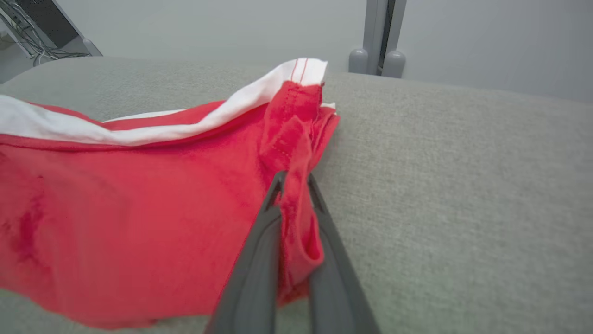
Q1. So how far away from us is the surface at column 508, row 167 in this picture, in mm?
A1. The camera is 134 millimeters from the surface at column 508, row 167.

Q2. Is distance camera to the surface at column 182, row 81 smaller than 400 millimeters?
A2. Yes.

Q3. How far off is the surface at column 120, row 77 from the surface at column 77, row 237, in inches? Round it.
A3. My estimate is 10 inches.

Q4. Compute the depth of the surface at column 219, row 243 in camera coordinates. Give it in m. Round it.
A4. Its depth is about 0.11 meters.

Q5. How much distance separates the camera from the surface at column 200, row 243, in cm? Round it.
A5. Estimated at 11 centimeters.

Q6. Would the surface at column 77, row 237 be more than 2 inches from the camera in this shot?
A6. Yes.

